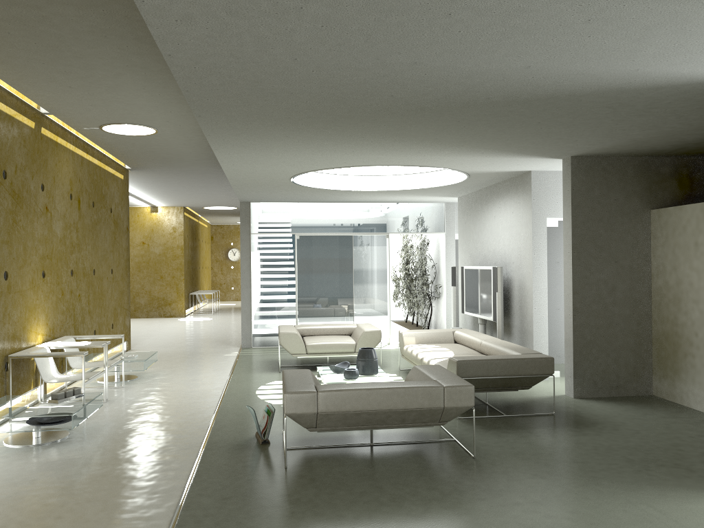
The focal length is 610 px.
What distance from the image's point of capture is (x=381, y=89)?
4.10 meters

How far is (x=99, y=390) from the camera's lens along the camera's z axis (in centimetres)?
751

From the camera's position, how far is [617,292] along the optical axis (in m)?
6.86

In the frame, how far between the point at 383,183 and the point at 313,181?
3.89 ft

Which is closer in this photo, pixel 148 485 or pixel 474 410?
pixel 148 485

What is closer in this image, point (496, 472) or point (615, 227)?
point (496, 472)

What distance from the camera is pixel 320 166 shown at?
24.0ft

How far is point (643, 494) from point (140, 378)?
6.46m

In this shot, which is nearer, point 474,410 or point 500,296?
point 474,410

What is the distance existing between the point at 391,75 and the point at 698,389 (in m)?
4.70

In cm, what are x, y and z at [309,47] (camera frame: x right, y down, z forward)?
(-23, -117, 330)

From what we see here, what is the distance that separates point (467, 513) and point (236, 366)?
6054mm

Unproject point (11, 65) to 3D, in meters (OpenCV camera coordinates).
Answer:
(-2.99, -1.74, 5.35)

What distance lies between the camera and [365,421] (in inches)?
186

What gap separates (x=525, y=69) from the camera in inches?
146

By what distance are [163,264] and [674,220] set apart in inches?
576

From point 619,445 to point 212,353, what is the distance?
7211 millimetres

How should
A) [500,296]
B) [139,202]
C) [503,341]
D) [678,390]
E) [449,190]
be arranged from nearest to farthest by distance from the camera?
[678,390], [503,341], [500,296], [449,190], [139,202]

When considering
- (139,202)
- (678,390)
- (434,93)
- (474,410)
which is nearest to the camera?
(434,93)

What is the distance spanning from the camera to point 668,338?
662 cm

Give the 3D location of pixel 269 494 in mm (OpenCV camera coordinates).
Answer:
(-546, 1532, 4049)

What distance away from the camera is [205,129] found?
207 inches

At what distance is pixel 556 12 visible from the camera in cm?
288
